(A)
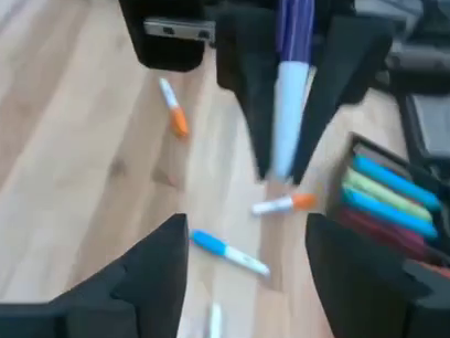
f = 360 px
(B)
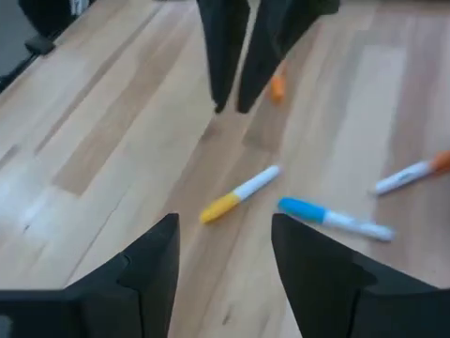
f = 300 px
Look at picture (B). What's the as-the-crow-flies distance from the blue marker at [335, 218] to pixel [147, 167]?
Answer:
18.3cm
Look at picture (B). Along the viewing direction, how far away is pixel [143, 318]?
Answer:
6.0cm
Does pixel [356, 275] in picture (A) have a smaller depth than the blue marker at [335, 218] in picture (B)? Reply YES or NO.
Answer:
YES
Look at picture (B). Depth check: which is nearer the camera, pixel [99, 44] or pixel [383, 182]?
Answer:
Pixel [383, 182]
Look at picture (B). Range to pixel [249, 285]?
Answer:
24.1cm
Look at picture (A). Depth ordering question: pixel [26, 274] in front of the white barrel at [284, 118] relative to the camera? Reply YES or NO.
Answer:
NO
